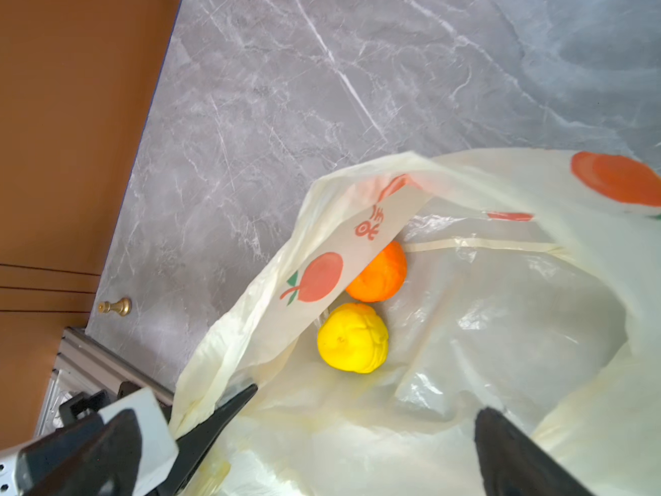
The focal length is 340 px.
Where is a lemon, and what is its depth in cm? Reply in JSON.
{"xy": [352, 338], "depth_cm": 33.0}
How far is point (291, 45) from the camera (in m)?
0.522
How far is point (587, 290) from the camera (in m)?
0.296
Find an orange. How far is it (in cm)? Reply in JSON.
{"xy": [379, 275], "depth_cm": 33.5}
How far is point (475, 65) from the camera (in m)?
0.381
